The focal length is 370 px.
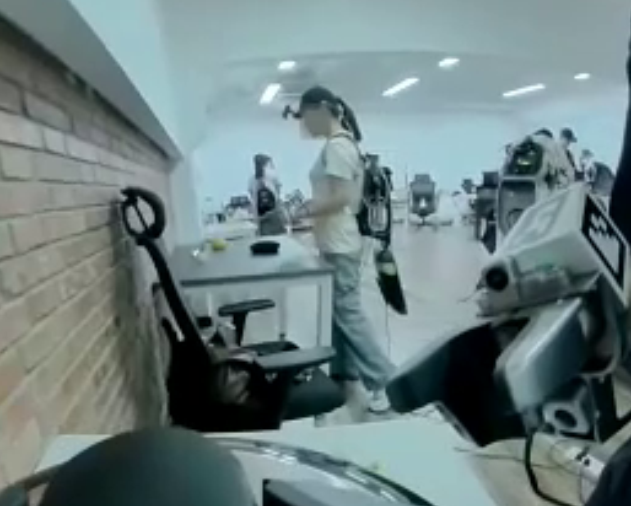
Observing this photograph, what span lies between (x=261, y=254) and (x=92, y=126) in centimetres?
128.7

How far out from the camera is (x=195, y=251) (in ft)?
7.238

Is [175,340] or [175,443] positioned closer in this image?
[175,443]

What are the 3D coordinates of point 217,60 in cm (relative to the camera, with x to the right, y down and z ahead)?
(-63.7, -148.8, 269.7)

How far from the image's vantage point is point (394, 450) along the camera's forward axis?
1.748 ft

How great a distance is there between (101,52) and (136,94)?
0.346 meters

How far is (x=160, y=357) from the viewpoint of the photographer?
1.430 m

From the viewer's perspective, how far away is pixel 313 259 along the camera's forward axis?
1915mm

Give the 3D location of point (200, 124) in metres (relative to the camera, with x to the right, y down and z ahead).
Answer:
(-0.832, -1.035, 2.807)

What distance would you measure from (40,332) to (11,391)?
0.132m

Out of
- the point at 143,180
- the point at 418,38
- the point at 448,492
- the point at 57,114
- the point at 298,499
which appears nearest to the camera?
the point at 298,499

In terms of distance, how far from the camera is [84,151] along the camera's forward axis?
79.0cm

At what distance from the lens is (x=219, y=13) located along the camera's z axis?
2.642m

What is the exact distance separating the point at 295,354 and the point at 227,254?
1140 millimetres

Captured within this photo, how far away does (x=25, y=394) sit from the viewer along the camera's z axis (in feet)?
1.258

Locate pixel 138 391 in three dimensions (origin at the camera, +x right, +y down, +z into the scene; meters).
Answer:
(-0.540, 0.450, 1.042)

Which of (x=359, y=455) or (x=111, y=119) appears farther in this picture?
(x=111, y=119)

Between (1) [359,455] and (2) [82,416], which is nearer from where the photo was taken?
(1) [359,455]

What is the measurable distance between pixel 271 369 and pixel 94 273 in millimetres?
580

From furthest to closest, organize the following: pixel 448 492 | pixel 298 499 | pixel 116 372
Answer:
pixel 116 372 → pixel 448 492 → pixel 298 499

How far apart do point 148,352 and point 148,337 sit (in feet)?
0.200

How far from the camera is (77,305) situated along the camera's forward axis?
629 mm

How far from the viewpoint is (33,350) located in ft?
1.403
